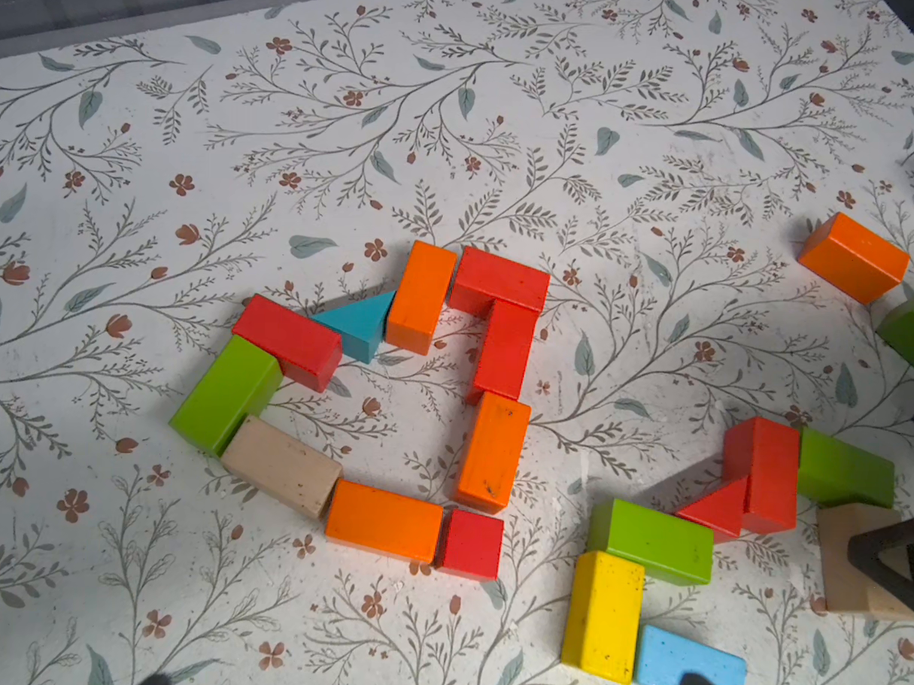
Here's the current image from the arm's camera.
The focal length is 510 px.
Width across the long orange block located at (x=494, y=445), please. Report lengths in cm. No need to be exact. It's about 3 centimetres across.
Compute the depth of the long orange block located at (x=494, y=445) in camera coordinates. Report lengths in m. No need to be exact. I'd say 0.29 metres.
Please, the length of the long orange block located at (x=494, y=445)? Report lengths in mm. My estimate is 62 millimetres.
